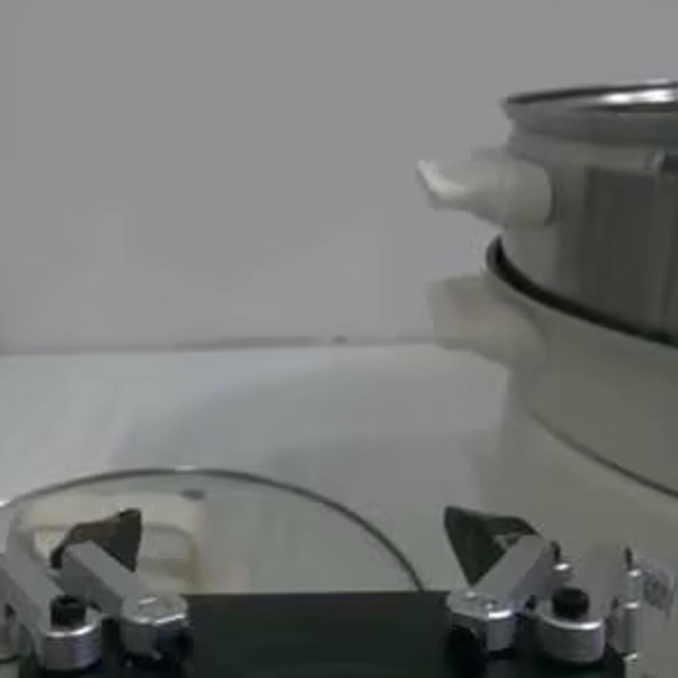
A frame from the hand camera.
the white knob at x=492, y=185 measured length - 1.9 in
